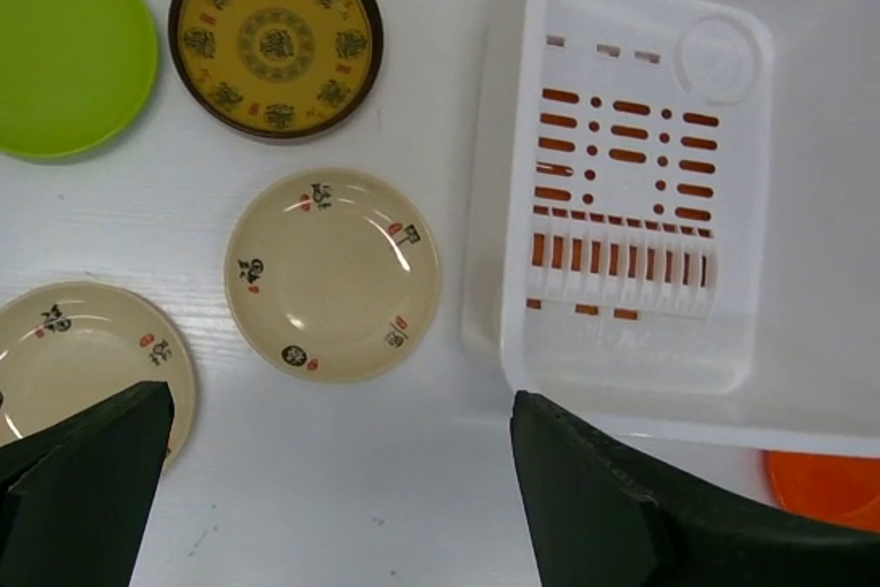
If x were measured rightward from the left edge, which of the orange plate seen at <832, 489> and the image centre would have the higher x, the object or the centre? The object.
Right or left: which direction should I push the orange plate seen at <832, 489> to widen its gap from the photo's centre line? Right.
